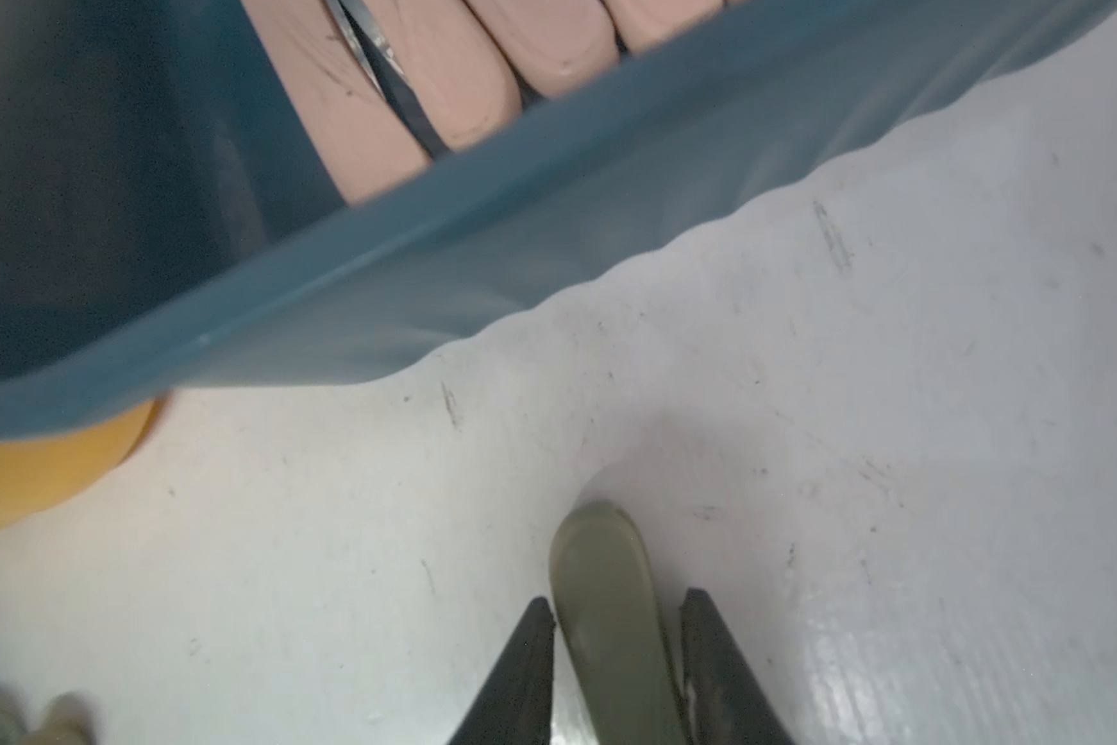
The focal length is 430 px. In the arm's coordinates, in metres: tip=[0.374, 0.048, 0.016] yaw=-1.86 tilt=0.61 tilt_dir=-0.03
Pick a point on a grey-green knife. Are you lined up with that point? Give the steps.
Grey-green knife: pixel (600, 548)
Going straight down, the gripper lands at: (594, 618)
Gap right in the picture: about 0.002 m
Gap up in the picture: about 0.015 m
Picture right, in the arm's axes = (cos(yaw), sin(yaw)) = (cos(-1.86), sin(-1.86)) = (-0.285, -0.958)
Picture up, in the arm's axes = (-sin(yaw), cos(yaw)) = (0.958, -0.285)
Move = gap right * picture right + gap up * picture up = 0.002 * (-0.285, -0.958) + 0.015 * (0.958, -0.285) = (0.014, -0.006) m
Goal = tip + move = (0.374, 0.048) + (0.014, -0.006) = (0.388, 0.042) m
Length of the move = sqrt(0.014^2 + (-0.006)^2) = 0.015 m
Lined up (within 0.02 m)? 0.015 < 0.02, so yes
